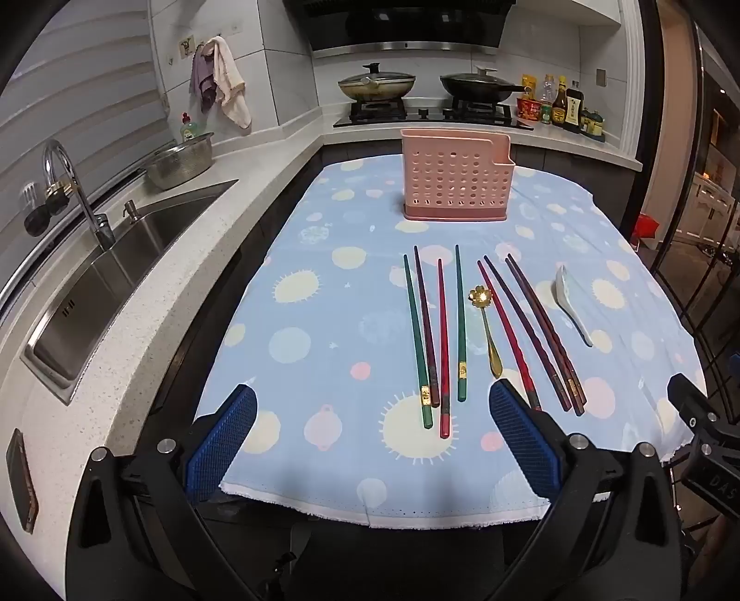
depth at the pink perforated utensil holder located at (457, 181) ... 41 cm
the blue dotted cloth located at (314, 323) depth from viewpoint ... 32 cm
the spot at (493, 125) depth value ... 83 cm
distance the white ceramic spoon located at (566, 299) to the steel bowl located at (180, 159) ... 97 cm
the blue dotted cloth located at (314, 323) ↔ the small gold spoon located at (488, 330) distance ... 19 cm
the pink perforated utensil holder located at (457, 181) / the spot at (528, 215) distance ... 17 cm
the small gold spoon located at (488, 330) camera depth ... 29 cm
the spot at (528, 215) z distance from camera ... 46 cm
